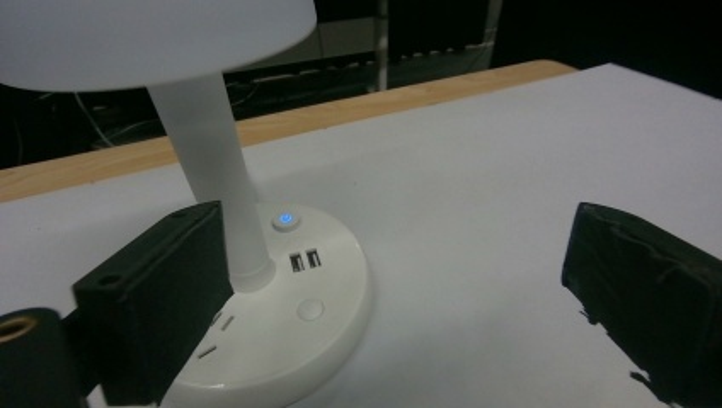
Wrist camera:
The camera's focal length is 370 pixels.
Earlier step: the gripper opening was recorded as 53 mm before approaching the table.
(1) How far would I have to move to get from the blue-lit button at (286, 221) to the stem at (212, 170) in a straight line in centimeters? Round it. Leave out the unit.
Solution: 8
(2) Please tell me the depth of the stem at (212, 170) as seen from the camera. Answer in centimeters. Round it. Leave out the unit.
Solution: 13
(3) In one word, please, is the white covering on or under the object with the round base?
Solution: Under
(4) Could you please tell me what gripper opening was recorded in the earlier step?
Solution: The recorded gripper opening was 53 mm.
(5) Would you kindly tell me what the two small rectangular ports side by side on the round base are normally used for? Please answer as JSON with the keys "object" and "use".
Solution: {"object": "USB ports", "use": "charging or powering electronic devices"}
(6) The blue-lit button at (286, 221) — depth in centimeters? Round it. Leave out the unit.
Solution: 21
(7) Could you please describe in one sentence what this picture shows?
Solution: A white lamp with a round base, sockets and a lit blue power button stands on a white-covered table, with the dark jaws of a gripper on either side.
